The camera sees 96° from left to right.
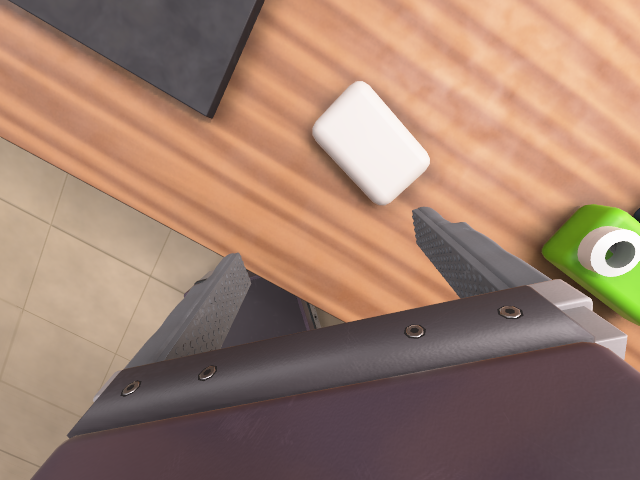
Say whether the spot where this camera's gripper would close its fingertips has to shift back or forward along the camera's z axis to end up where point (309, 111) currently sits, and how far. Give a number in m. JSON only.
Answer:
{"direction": "forward", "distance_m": 0.186}

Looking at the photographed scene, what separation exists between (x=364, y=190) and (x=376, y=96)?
110 millimetres

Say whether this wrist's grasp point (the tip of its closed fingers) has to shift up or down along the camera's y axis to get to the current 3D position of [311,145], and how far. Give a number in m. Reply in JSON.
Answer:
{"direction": "up", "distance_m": 0.130}

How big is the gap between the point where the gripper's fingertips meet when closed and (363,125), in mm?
216

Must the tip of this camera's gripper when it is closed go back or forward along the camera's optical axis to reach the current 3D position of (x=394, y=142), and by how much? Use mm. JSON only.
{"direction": "forward", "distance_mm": 160}

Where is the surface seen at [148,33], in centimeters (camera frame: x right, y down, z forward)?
(-19.9, -23.9, 33.6)

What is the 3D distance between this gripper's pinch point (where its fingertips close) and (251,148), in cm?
25.6

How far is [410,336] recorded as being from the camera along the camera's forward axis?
64 mm

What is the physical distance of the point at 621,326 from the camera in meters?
0.43

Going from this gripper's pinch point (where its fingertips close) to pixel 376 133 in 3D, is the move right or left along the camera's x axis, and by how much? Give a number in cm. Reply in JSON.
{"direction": "right", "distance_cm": 6.2}

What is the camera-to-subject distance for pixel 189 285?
4.113ft

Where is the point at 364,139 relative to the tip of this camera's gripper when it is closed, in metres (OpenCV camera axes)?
(0.048, -0.125, 0.161)

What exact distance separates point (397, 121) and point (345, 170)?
83 millimetres

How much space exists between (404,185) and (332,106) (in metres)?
0.13

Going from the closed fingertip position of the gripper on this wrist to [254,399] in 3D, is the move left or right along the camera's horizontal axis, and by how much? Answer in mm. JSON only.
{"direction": "left", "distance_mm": 18}

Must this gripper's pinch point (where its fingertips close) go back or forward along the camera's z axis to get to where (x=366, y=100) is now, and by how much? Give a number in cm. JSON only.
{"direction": "forward", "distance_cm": 15.0}

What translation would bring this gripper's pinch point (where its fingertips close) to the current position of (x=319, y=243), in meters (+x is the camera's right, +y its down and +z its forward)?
(-0.005, 0.000, 0.231)

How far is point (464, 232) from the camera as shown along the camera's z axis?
0.420 ft

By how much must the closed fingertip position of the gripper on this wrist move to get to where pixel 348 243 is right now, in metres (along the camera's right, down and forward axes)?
(0.036, 0.000, 0.230)

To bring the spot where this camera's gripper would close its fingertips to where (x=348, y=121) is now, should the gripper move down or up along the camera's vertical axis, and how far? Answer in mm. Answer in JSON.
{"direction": "up", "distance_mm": 145}
